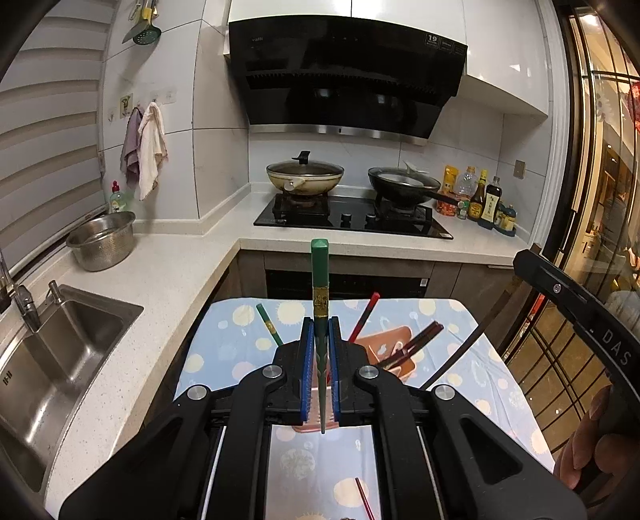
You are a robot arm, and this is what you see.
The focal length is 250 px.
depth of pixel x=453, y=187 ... 1183 mm.
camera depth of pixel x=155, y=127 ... 566 mm.
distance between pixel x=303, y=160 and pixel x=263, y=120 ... 358 mm.
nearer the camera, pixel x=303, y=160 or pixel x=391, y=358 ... Pixel x=391, y=358.
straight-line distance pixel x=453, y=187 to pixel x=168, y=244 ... 1369 mm.
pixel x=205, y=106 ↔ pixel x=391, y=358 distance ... 865 mm.
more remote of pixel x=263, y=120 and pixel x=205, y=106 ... Pixel x=263, y=120.
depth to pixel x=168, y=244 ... 694 mm.
